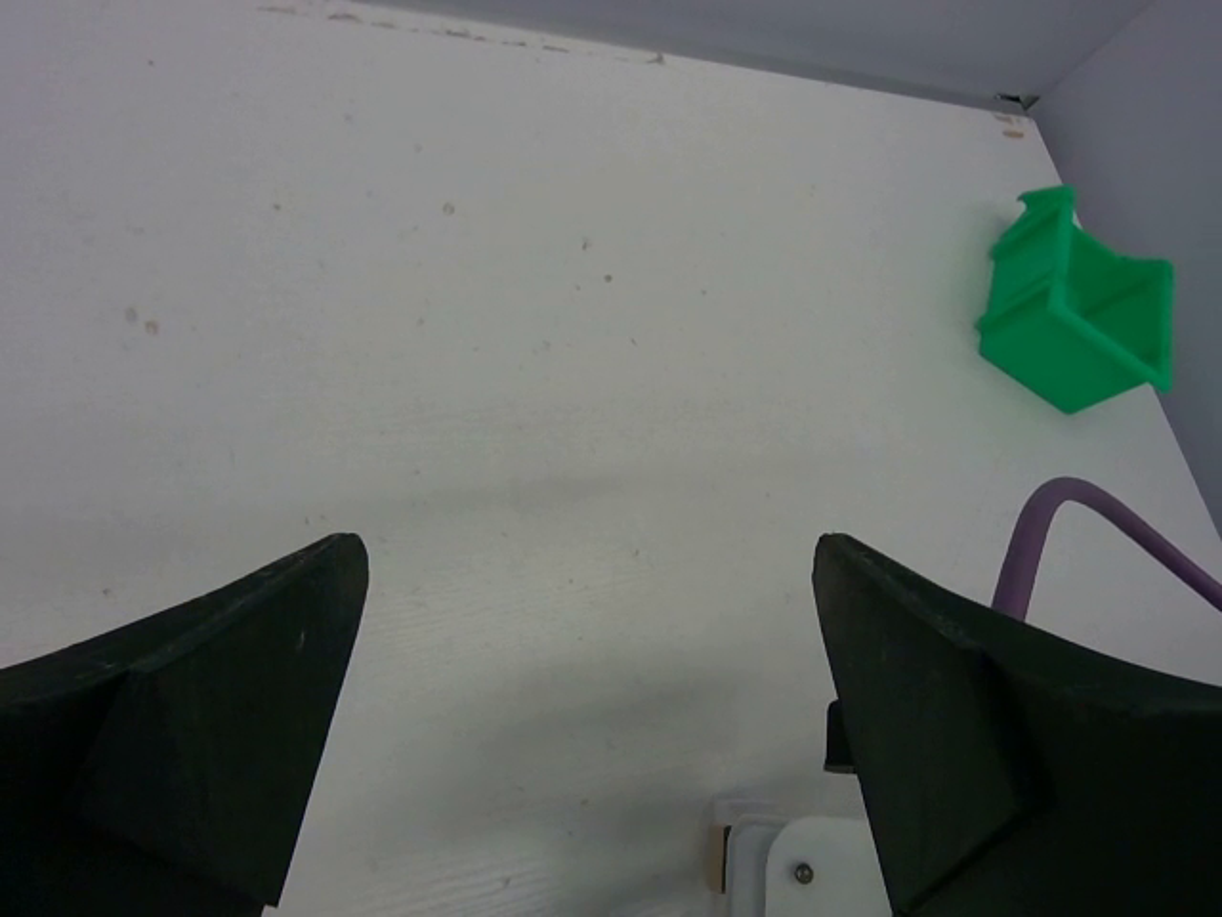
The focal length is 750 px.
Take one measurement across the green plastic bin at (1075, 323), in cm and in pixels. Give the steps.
Real size ≈ 17.1 cm
Edge pixels: (994, 250), (1169, 367)
Size in pixels = √((1169 − 994)² + (367 − 250)²) = 211 px
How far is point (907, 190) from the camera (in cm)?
64.9
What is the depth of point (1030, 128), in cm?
76.8
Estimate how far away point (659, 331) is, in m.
0.492
